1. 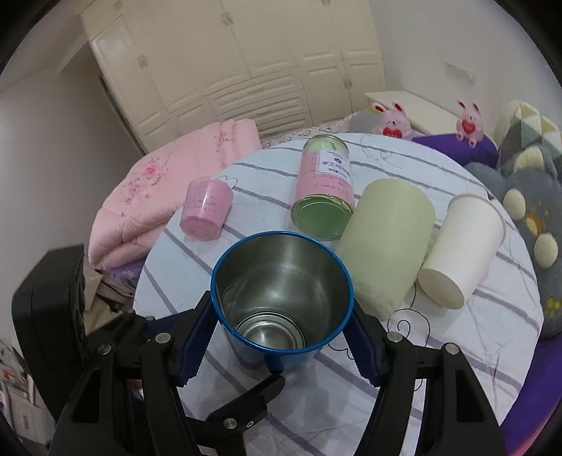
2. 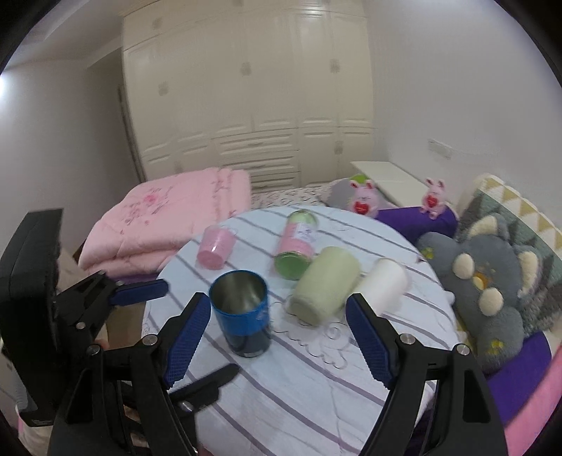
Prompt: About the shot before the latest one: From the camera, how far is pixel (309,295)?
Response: approx. 134 millimeters

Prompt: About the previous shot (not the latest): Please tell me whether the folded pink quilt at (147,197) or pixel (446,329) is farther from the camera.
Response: the folded pink quilt at (147,197)

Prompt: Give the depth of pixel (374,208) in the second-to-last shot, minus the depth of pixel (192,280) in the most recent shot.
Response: -233 millimeters

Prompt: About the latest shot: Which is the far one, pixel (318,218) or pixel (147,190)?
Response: pixel (147,190)

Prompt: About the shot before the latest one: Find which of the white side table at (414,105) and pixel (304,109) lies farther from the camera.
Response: pixel (304,109)

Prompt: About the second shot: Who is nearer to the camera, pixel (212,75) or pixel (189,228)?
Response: pixel (189,228)

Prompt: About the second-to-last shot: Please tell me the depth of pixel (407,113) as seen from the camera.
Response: approx. 910 millimeters

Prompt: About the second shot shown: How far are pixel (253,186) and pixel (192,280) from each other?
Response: approx. 1807 millimeters

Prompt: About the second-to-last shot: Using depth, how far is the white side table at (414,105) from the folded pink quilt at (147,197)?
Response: approx. 1582 millimeters

